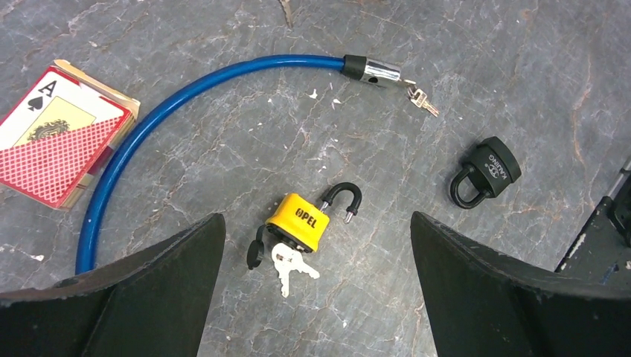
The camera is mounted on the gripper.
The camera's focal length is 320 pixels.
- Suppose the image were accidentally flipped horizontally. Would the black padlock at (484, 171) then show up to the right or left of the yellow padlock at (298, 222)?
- Left.
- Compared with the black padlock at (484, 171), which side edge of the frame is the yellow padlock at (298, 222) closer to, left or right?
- Left.
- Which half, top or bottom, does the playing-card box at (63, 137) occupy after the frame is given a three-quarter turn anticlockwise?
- Top.
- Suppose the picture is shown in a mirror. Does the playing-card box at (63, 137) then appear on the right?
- Yes.
